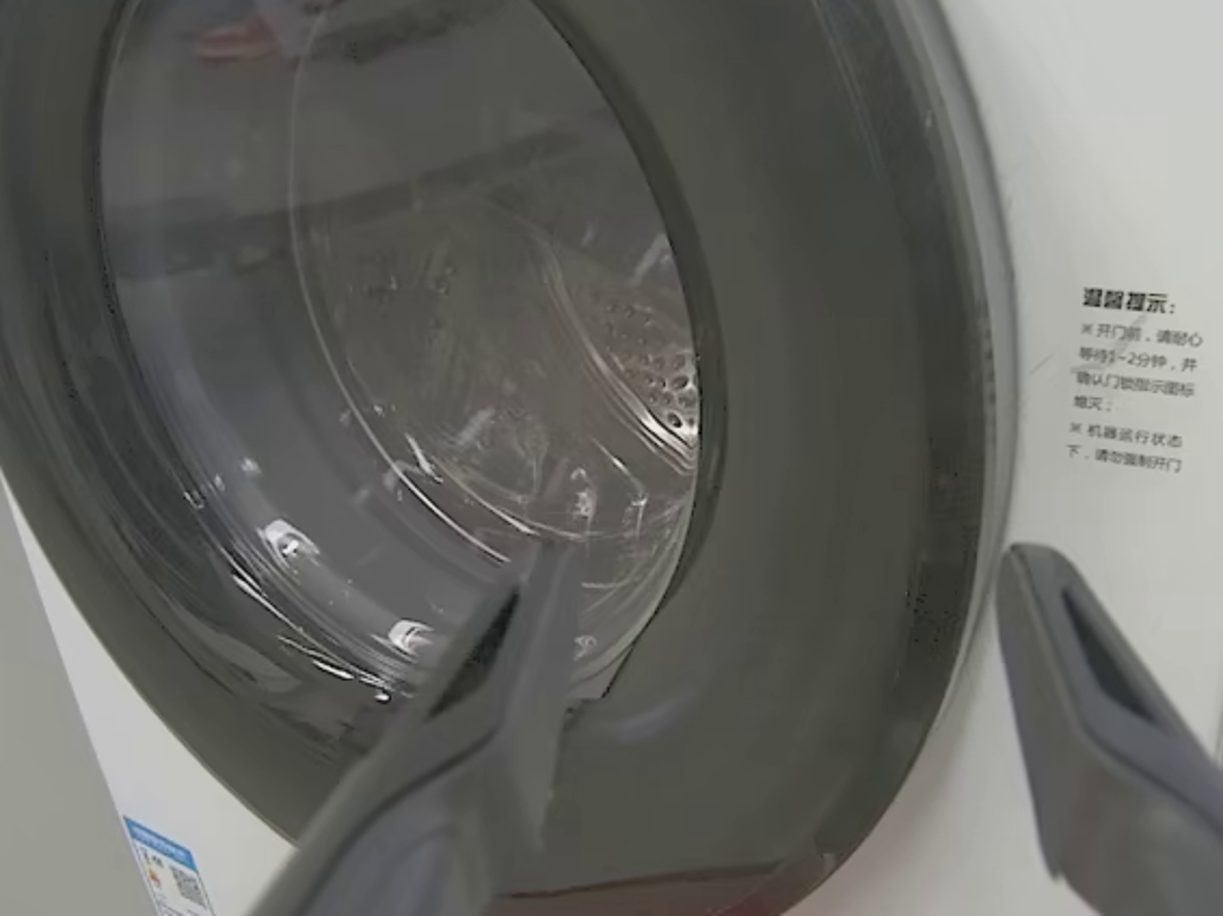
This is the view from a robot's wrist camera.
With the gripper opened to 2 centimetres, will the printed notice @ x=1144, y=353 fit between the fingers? No
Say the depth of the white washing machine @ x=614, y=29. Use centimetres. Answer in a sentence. The depth of the white washing machine @ x=614, y=29 is 27.0 centimetres.
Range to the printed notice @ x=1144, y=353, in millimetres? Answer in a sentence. From the viewpoint of this photo, the printed notice @ x=1144, y=353 is 266 millimetres away.
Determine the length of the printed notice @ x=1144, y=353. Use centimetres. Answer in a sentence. The longest visible dimension of the printed notice @ x=1144, y=353 is 4.6 centimetres.
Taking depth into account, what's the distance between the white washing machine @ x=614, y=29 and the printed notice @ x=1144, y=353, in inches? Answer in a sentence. As the crow flies, the white washing machine @ x=614, y=29 to the printed notice @ x=1144, y=353 is 6.2 inches.
